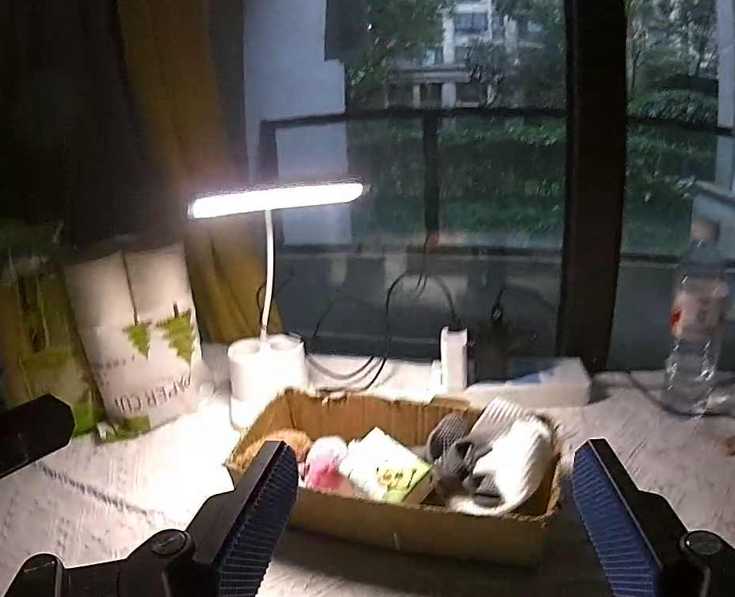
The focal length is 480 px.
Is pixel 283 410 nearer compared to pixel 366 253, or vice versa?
pixel 283 410

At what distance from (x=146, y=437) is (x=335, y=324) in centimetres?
34.7

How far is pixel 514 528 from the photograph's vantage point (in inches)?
11.50

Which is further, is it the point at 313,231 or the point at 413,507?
the point at 313,231

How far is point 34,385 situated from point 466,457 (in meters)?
0.49

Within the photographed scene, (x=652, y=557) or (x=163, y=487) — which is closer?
(x=652, y=557)

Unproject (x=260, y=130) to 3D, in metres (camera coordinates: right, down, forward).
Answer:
(-0.167, -0.253, 0.691)

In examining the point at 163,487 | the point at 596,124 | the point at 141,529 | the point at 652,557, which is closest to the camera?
the point at 652,557

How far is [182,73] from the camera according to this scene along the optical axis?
0.53 meters

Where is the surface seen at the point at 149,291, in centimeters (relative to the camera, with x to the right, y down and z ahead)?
(-24.3, -1.0, 50.0)

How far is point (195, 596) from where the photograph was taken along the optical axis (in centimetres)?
7.1

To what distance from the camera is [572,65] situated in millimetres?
539

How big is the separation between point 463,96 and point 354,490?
52.0 cm

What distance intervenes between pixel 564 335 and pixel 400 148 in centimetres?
35.0

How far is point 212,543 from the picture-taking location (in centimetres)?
8.0

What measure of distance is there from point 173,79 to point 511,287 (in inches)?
21.58

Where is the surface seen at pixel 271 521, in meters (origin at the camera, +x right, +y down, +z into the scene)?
(-0.023, 0.050, 0.100)

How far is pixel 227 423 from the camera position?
535 millimetres

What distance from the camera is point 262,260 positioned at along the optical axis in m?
0.66

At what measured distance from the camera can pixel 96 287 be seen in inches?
18.18

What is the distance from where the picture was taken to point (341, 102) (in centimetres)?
65.8

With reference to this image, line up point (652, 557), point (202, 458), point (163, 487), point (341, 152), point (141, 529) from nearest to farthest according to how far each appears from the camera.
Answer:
point (652, 557), point (141, 529), point (163, 487), point (202, 458), point (341, 152)

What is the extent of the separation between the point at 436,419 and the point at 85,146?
22.02 inches
